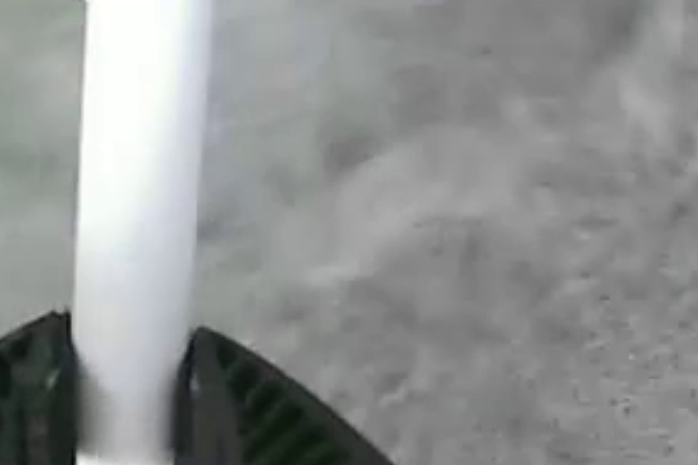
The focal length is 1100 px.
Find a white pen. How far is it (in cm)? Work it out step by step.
Location: (156, 35)
Edge pixels: (85, 78), (207, 88)
Size in pixels = √((207 - 85)² + (88 - 78)²) = 122 px
True size ≈ 1.3 cm
Distance = focal length × true size / size in pixels = 1100 × 1.3 / 122 = 11.7 cm
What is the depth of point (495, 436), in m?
0.231
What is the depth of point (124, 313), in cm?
12.3
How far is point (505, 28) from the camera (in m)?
0.188
